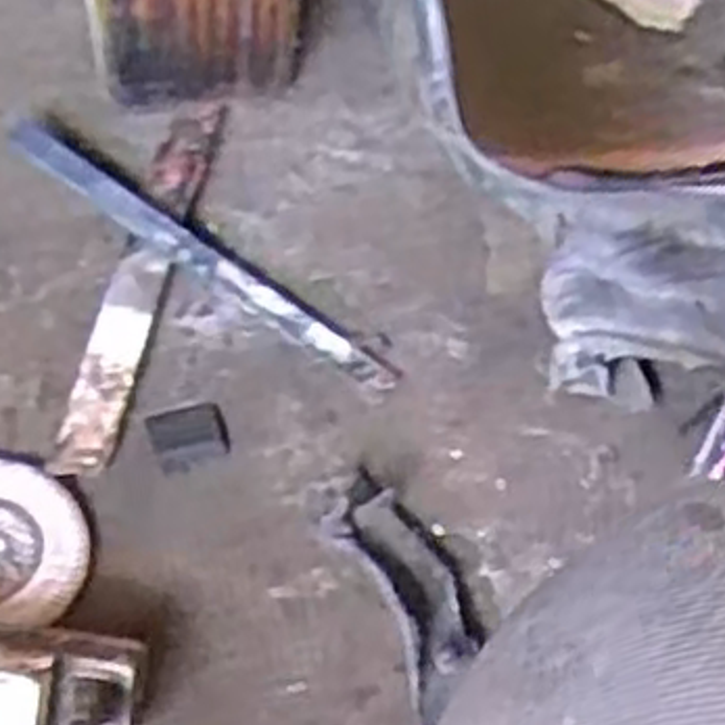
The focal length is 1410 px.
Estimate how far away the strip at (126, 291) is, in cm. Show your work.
Edge pixels: (200, 105), (75, 479)
Actual size ≈ 19.4 cm
Size in the image = √((200 - 75)² + (479 - 105)²) = 394 px
Distance from the camera = focal length · actual size / size in the image = 1410 · 19.4 / 394 = 69.4 cm
